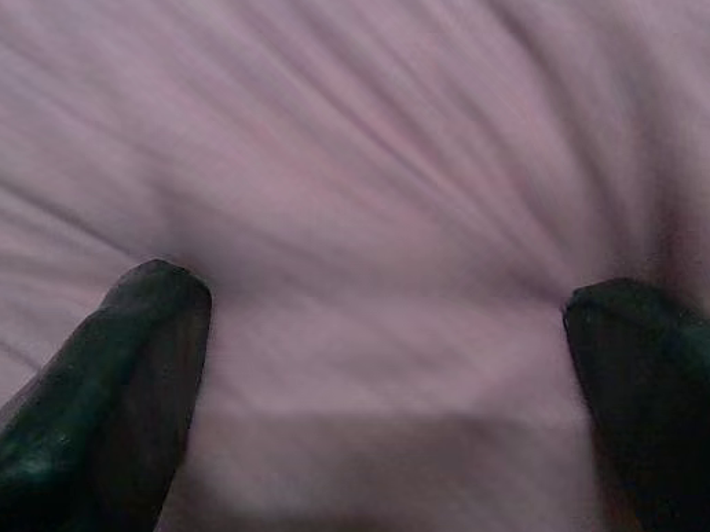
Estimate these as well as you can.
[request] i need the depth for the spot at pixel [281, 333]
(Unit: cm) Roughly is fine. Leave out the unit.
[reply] 10
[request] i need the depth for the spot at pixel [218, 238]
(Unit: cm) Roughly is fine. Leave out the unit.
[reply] 9
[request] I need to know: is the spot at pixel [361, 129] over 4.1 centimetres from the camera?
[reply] yes
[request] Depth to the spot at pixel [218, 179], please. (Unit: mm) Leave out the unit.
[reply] 90
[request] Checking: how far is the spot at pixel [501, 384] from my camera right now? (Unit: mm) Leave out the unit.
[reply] 95
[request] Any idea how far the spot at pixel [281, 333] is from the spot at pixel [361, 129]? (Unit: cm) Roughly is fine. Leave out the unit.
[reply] 4
